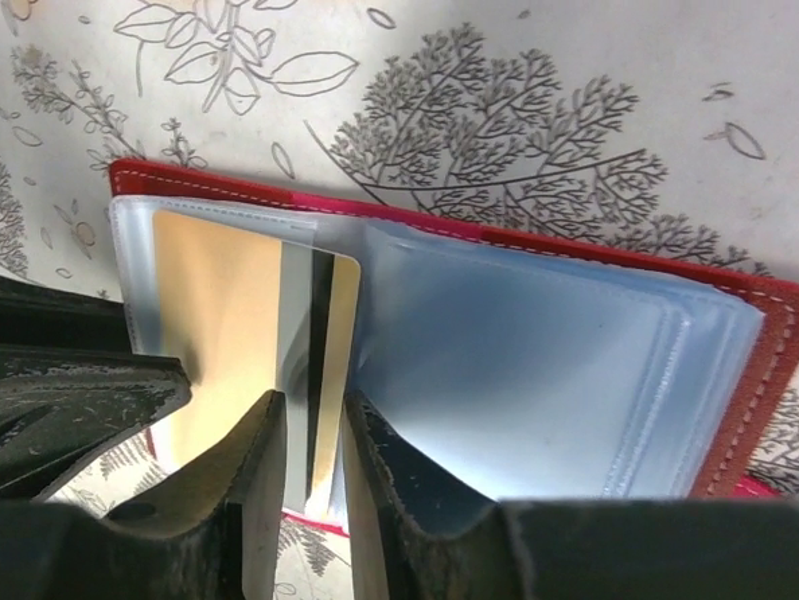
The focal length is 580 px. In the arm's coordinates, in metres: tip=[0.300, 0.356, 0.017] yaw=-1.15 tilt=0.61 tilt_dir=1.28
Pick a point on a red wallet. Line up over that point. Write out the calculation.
Red wallet: at (783, 299)
Going straight down, the gripper lands at: (313, 400)
Offset right in the picture ~ 0.089 m
Offset up in the picture ~ 0.044 m
Picture right, in the arm's axes = (cos(yaw), sin(yaw)) = (cos(-1.15), sin(-1.15)) = (0.408, -0.913)
Picture up, in the arm's axes = (-sin(yaw), cos(yaw)) = (0.913, 0.408)
Move = offset right * picture right + offset up * picture up = 0.089 * (0.408, -0.913) + 0.044 * (0.913, 0.408) = (0.076, -0.063) m
Goal = tip + move = (0.300, 0.356) + (0.076, -0.063) = (0.376, 0.293) m
Distance to move = sqrt(0.076**2 + (-0.063)**2) = 0.099 m
Lined up before moving (within 0.02 m)? 0.099 >= 0.02, so no
